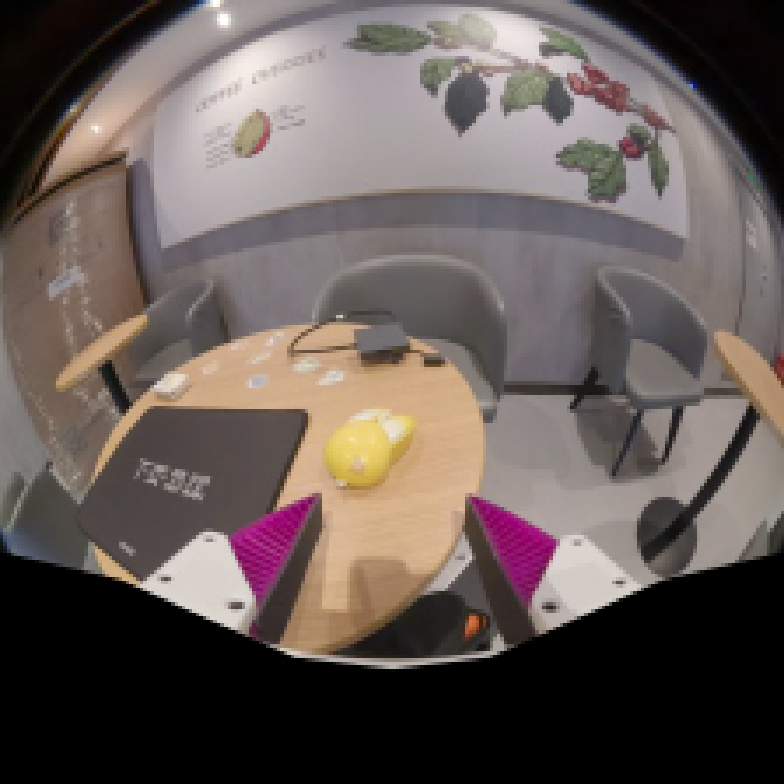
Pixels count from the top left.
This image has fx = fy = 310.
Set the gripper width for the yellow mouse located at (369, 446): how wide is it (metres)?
Roughly 0.056m.
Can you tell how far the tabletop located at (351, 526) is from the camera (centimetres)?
Somewhere near 24.2cm.
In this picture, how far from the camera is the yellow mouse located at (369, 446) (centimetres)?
The depth is 27.4cm.
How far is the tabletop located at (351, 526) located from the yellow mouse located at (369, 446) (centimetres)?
roughly 7.4cm
